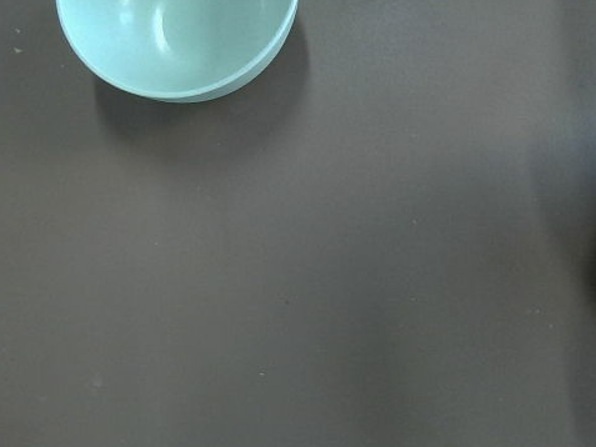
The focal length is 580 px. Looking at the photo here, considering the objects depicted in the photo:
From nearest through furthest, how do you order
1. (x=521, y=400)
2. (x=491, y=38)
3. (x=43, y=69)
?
(x=521, y=400) → (x=491, y=38) → (x=43, y=69)

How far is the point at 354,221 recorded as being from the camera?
1.108ft

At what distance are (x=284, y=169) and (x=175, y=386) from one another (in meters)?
0.144

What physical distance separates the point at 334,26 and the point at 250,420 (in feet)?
0.784

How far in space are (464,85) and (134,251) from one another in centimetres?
22.0

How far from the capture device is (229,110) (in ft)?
1.162

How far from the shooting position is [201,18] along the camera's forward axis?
0.353 metres

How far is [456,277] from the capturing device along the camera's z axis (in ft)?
1.072

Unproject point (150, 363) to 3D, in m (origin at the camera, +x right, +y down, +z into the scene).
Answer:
(-0.087, 0.083, 0.345)

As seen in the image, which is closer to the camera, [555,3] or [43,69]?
[555,3]

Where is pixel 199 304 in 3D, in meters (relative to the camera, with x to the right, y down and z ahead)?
(-0.059, 0.048, 0.345)

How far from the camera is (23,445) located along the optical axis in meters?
0.350

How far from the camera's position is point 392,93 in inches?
13.46

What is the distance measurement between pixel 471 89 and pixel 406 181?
6.6cm

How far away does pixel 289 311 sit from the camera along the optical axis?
1.108 feet

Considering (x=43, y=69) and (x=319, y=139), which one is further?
(x=43, y=69)

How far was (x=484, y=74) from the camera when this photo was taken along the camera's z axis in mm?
336

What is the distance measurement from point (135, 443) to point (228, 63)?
23.2 cm

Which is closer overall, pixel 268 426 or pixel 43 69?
pixel 268 426

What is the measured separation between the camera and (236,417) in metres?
0.335

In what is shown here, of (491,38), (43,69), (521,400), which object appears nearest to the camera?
(521,400)

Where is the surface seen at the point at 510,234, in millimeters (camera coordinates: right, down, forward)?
(120, 6, 325)

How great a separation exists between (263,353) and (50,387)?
132 millimetres
